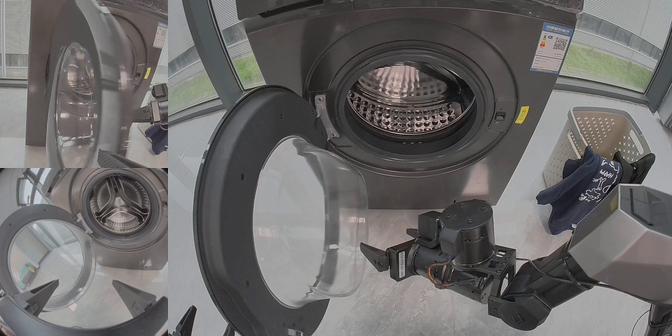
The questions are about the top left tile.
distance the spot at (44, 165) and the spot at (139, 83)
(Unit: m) 0.604 m
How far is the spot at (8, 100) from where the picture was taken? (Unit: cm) 101.7 cm
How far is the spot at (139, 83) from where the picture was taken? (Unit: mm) 701 mm
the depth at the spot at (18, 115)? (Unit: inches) 35.2 in
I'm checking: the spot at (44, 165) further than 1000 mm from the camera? No
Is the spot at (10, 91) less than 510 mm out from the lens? No
